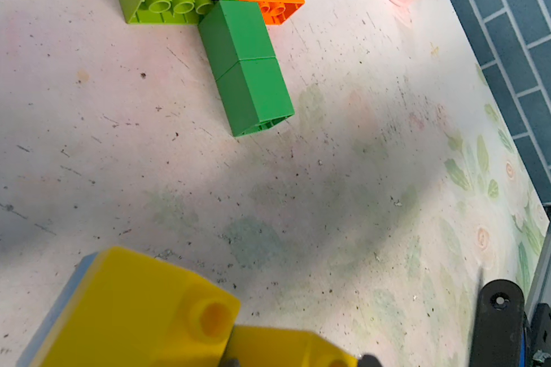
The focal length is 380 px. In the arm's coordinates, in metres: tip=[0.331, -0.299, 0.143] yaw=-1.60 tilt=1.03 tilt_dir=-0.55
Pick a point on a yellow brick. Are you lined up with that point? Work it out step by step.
Yellow brick: at (125, 359)
Where the gripper would land if lowered vertically: (299, 363)
Gap right in the image ≈ -0.041 m
Gap up in the image ≈ 0.004 m
Image right, in the arm's axes = (cos(yaw), sin(yaw)) = (cos(-1.60), sin(-1.60)) = (-0.029, -1.000)
Image up, in the arm's axes = (-sin(yaw), cos(yaw)) = (1.000, -0.029)
Move = gap right × image right + gap up × image up = -0.041 × (-0.029, -1.000) + 0.004 × (1.000, -0.029) = (0.005, 0.041) m
Goal = tip + move = (0.331, -0.299) + (0.005, 0.041) = (0.336, -0.258) m
Length of the move = √(0.005² + 0.041²) = 0.041 m
Lined up (within 0.02 m)? 0.041 ≥ 0.02, so no
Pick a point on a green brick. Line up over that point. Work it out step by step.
Green brick: at (253, 91)
Where the gripper would land if lowered vertically: (299, 363)
Gap right in the image ≈ 0.045 m, ignoring height (the point only appears left of the landing spot because of the viewpoint)
Gap up in the image ≈ 0.130 m
Image right, in the arm's axes = (cos(yaw), sin(yaw)) = (cos(-1.60), sin(-1.60)) = (-0.029, -1.000)
Image up, in the arm's axes = (-sin(yaw), cos(yaw)) = (1.000, -0.029)
Move = gap right × image right + gap up × image up = 0.045 × (-0.029, -1.000) + 0.130 × (1.000, -0.029) = (0.129, -0.049) m
Goal = tip + move = (0.331, -0.299) + (0.129, -0.049) = (0.460, -0.348) m
Length of the move = √(0.129² + (-0.049)²) = 0.138 m
Lined up to begin with (within 0.02 m)? 0.138 ≥ 0.02, so no
